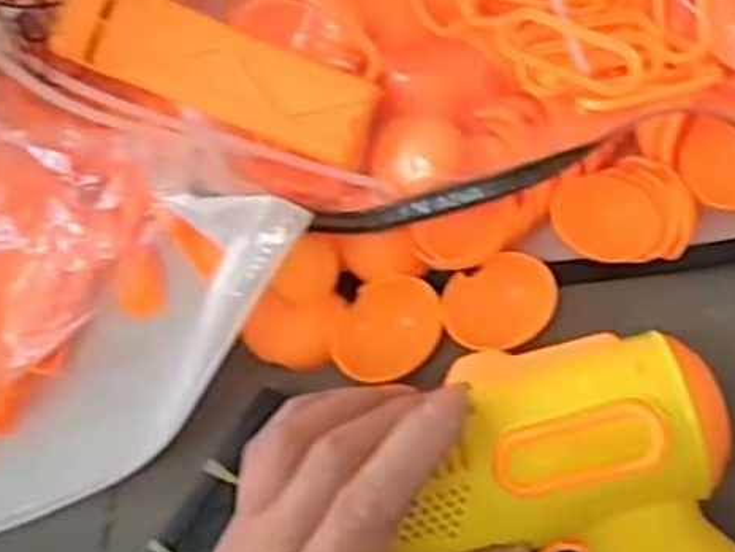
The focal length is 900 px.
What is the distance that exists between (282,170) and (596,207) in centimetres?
12.0

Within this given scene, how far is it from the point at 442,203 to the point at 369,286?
0.155ft

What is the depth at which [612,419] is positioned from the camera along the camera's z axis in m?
0.261

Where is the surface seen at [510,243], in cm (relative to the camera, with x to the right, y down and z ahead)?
(5.6, -1.3, 33.9)

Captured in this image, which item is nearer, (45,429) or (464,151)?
(464,151)

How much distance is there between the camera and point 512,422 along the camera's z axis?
0.279 metres

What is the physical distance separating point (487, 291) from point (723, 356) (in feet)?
0.314

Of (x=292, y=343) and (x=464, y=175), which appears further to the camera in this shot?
(x=292, y=343)

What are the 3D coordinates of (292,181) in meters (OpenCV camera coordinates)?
(-0.025, -0.035, 0.345)

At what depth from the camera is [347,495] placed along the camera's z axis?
0.250m

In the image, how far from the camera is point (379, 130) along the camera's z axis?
341mm

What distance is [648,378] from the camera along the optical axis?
0.895ft

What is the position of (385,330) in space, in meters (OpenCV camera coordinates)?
(0.009, 0.020, 0.342)

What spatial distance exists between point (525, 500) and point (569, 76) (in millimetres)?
149

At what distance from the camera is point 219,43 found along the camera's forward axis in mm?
328

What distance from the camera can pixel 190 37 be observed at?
0.330 meters

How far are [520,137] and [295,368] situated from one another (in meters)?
0.122

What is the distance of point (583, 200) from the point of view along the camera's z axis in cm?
34.2

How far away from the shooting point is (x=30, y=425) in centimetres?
37.4
